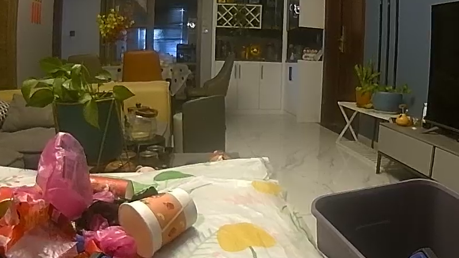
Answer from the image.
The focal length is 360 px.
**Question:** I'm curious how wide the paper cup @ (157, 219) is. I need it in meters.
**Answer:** 0.056 metres

